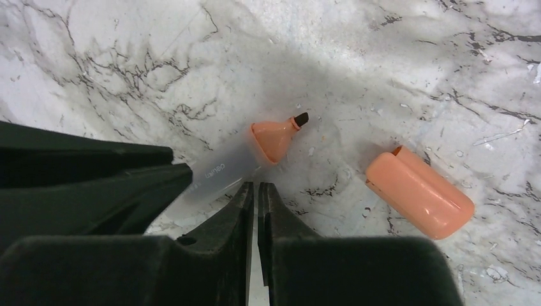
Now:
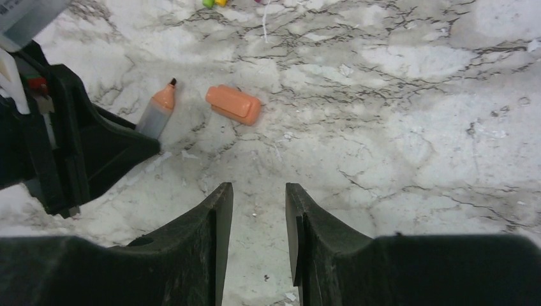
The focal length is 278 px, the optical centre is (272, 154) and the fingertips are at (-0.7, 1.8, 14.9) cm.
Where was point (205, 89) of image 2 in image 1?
[353, 130]
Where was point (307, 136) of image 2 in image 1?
[535, 290]
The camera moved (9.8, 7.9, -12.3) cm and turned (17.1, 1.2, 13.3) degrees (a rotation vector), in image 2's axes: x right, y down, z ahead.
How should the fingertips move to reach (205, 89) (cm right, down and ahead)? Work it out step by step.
Same point in image 1: (353, 130)
Lens distortion: small
Without the rotation = (353, 130) rotated by (-17.1, -1.2, -13.3) degrees = (349, 195)
Parallax in x = 349 − 205 = 144 px
Pixels from centre = 349 − 272 = 77 px
Depth = (focal length × move right − pixels from centre × move ahead) / parallax = (278 × 9.8 − 77 × (-12.3)) / 144 = (2724.4 − (-947.1)) / 144 = 3671.5 / 144 = 25.5 cm
Right of the camera = (x − centre x) × depth / focal length = (205 − 272) × 25.5 / 278 = -6.1 cm
Down from the camera = (y − centre y) × depth / focal length = (89 − 154) × 25.5 / 278 = -6.0 cm
From the fingertips = (right, down, depth) − fingertips = (-6.1, -6.0, 25.5) − (-0.7, 1.8, 14.9) = (-5.4, -7.8, 10.6) cm
Between the fingers? no
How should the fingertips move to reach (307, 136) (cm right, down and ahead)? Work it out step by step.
Same point in image 1: (535, 290)
Lens distortion: small
Without the rotation = (535, 290) rotated by (-17.1, -1.2, -13.3) degrees = (608, 326)
Parallax in x = 608 − 307 = 301 px
Pixels from centre = 608 − 272 = 336 px
Depth = (focal length × move right − pixels from centre × move ahead) / parallax = (278 × 9.8 − 336 × (-12.3)) / 301 = (2724.4 − (-4132.8)) / 301 = 6857.2 / 301 = 22.8 cm
Right of the camera = (x − centre x) × depth / focal length = (307 − 272) × 22.8 / 278 = 2.9 cm
Down from the camera = (y − centre y) × depth / focal length = (136 − 154) × 22.8 / 278 = -1.5 cm
From the fingertips = (right, down, depth) − fingertips = (2.9, -1.5, 22.8) − (-0.7, 1.8, 14.9) = (3.6, -3.3, 7.9) cm
Between the fingers? no
